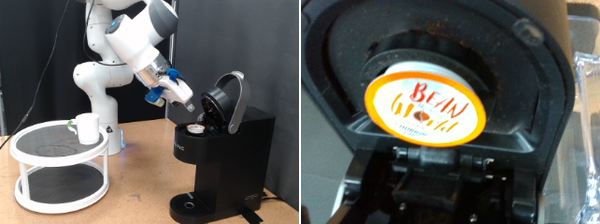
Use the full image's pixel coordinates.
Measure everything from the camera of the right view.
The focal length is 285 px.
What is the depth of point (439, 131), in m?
0.127
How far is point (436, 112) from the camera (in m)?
0.117
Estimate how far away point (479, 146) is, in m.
0.148
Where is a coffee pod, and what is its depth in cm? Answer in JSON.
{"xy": [424, 106], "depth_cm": 11.5}
